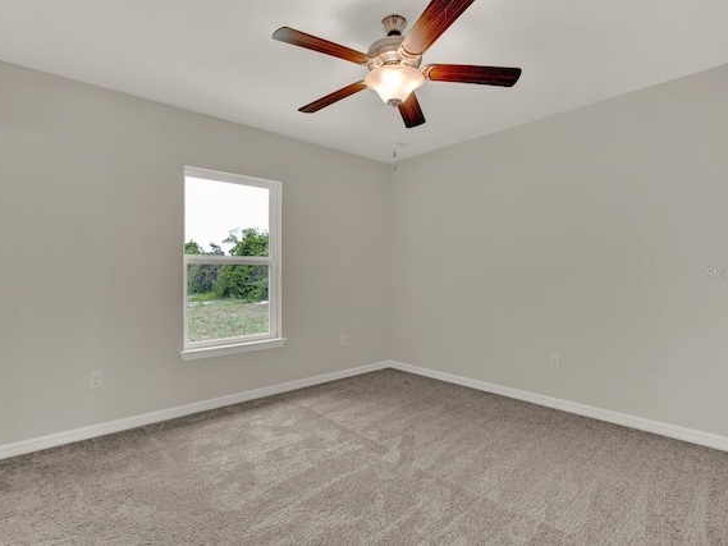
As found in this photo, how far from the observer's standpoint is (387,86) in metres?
2.03

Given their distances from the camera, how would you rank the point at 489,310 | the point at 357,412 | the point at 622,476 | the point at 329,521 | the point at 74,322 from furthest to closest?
1. the point at 489,310
2. the point at 357,412
3. the point at 74,322
4. the point at 622,476
5. the point at 329,521

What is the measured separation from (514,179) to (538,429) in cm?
211

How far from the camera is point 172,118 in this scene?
3118 mm

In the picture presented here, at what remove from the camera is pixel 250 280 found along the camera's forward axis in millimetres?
3659

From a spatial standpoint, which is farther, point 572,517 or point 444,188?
point 444,188

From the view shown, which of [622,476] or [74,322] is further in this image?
[74,322]

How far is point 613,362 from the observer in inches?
121

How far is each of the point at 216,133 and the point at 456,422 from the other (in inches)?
118

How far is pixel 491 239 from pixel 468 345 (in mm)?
1066

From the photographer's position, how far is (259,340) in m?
3.65

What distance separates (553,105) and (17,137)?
3.72 m

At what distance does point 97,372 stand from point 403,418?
2.21 meters

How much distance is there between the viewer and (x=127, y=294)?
2898 millimetres

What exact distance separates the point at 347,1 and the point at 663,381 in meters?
3.12

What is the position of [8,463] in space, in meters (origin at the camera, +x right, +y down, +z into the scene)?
(-2.08, 1.11, 2.35)

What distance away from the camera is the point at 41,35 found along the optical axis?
2.21 meters

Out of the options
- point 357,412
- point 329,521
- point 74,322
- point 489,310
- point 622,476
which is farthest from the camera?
point 489,310

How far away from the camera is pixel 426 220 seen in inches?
173

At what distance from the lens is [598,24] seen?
2134 mm

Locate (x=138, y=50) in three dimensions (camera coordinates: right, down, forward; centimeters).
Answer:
(-133, -131, 236)

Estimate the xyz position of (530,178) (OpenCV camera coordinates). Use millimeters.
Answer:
(1459, -833, 3563)

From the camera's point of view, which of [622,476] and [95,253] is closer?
[622,476]
